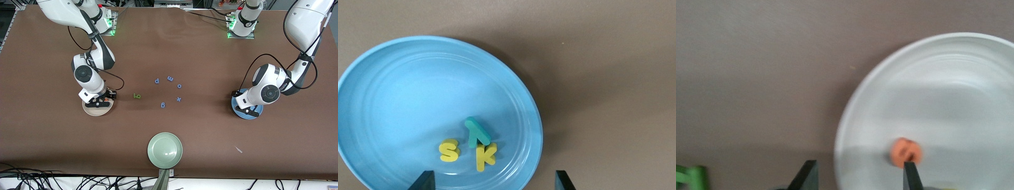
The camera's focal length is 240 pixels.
Teleop check — nudging the hand 24 millimetres forward, would it still be short of the plate located at <975, 97>? Answer yes or no.
Yes.
Along the gripper frame's vertical axis, how far is the plate located at <975, 97> from where the gripper points, in mm? Roughly is fine. Don't use digits.
Up forty-four millimetres.
How far do I shift left or right to line up with the plate located at <975, 97>, in mm? Roughly is fine. Don't use digits.
Right ninety-seven millimetres.
